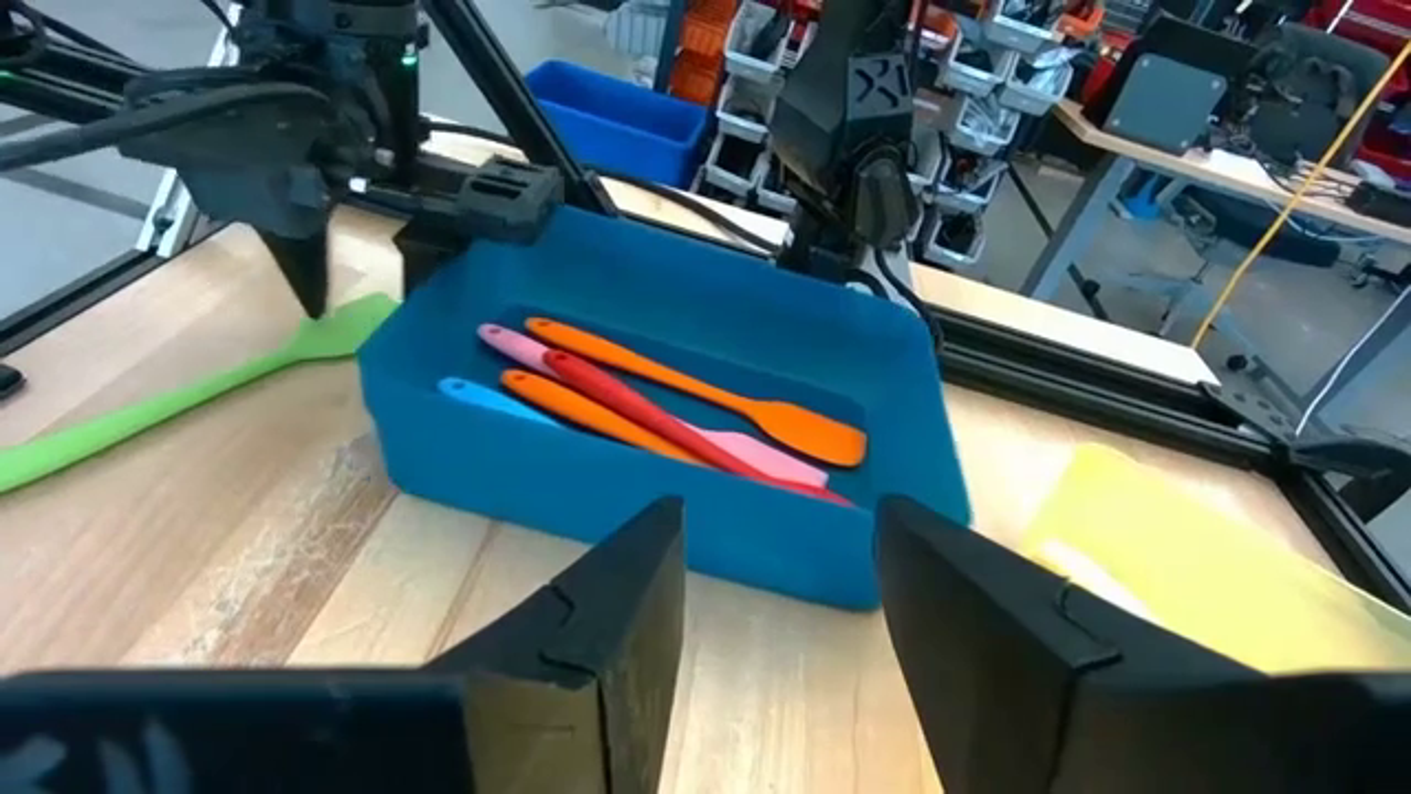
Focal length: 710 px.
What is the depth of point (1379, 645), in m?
0.323
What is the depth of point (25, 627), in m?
0.230
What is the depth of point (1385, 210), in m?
1.902
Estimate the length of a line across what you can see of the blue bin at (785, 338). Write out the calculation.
Real size ≈ 25.1 cm
Opposite edges: (387, 322), (960, 474)
Size in pixels = √((960 − 387)² + (474 − 322)²) = 593 px
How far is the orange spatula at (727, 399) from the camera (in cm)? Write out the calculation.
Real size ≈ 20.6 cm
Opposite edges: (528, 320), (863, 454)
Size in pixels = √((863 − 528)² + (454 − 320)²) = 361 px
Distance = focal length × real size / size in pixels = 710 × 20.6 / 361 = 40.5 cm
